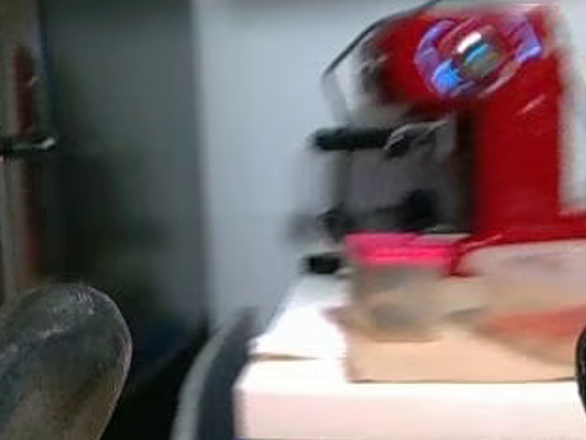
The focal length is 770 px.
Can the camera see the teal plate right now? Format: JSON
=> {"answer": false}
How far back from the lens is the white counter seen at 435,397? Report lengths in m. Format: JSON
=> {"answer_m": 0.456}
